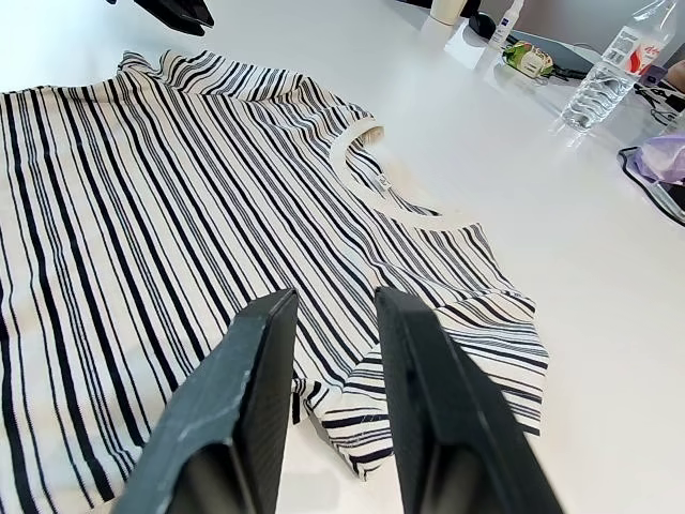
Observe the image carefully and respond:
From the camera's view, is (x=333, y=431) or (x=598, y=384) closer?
(x=333, y=431)

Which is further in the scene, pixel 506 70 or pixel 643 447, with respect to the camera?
pixel 506 70

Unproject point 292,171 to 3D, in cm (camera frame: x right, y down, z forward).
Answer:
(-4.1, -8.7, 27.5)

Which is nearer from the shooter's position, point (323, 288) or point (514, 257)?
point (323, 288)

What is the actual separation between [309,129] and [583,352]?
0.982 ft

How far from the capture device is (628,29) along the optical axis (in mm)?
460

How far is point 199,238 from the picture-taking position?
206mm

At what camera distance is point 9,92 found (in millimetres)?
230

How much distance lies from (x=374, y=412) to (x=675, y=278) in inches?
15.32

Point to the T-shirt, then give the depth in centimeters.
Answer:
(162, 193), 22.0 centimeters

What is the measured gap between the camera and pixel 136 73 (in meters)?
0.274

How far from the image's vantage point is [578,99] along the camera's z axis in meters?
0.546

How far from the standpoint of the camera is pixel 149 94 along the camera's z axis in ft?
0.908

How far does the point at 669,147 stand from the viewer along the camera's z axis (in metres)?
0.475

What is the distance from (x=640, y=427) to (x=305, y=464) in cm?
22.6

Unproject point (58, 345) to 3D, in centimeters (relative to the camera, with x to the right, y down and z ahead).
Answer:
(-12.9, 3.2, 14.8)

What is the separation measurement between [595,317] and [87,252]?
365 millimetres

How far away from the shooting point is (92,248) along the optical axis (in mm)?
181
